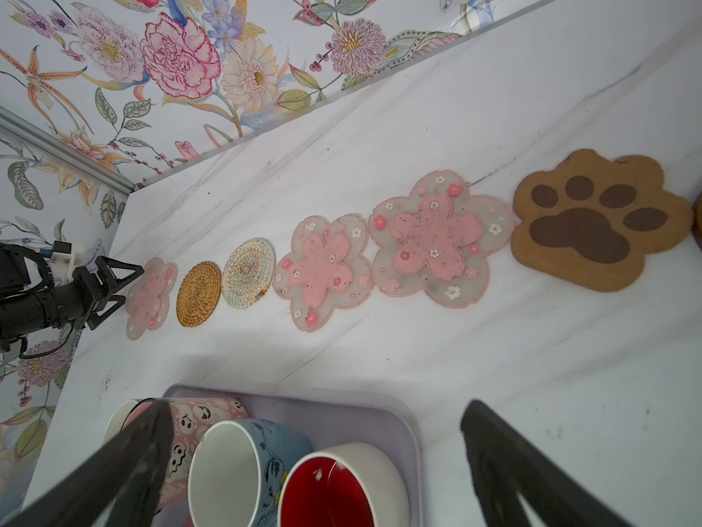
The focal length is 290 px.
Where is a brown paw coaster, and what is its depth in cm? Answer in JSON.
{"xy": [597, 219], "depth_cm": 25.6}
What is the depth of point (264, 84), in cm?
54.8
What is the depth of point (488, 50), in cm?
38.3
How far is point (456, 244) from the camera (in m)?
0.315
